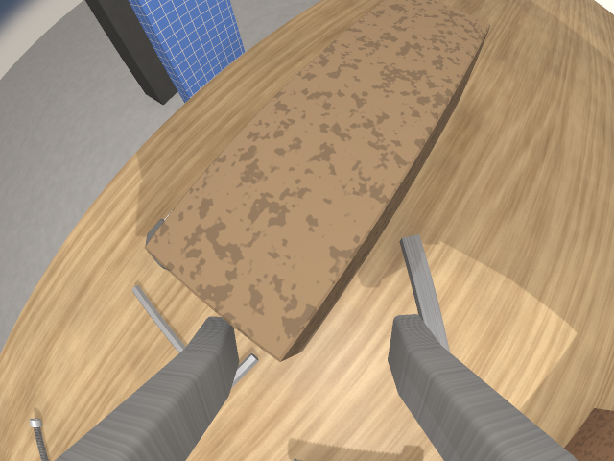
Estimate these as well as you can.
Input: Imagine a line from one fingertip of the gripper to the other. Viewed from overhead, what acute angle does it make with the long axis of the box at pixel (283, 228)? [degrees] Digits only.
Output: 54
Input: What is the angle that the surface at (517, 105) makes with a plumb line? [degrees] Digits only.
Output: 90
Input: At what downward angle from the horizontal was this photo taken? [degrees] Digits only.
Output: 70
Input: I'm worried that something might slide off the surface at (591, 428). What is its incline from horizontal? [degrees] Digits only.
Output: 90
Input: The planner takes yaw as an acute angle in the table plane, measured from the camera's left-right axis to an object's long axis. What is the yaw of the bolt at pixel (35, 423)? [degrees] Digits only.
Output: 77
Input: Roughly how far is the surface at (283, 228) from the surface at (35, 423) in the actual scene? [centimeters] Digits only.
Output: 21.5
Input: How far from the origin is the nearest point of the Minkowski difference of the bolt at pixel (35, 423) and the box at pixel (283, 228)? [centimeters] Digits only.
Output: 16.5
